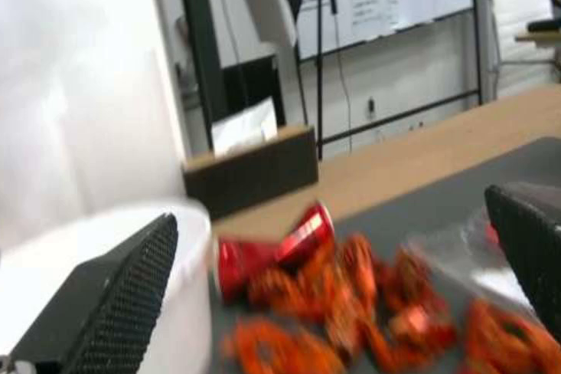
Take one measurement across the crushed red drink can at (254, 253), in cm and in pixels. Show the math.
Physical span ≈ 13.2 cm
Edge pixels: (214, 275), (329, 215)
Span in pixels = sqrt((329 - 214)^2 + (275 - 215)^2) = 130 px
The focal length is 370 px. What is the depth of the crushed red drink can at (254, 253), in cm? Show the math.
Distance = focal length * physical span / span in pixels = 370 * 13.2 / 130 = 37.6 cm
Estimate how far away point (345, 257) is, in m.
0.372
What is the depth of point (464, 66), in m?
3.155
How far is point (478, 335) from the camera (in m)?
0.256
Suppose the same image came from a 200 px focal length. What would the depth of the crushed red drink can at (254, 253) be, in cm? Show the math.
Distance = focal length * physical span / span in pixels = 200 * 13.2 / 130 = 20.3 cm
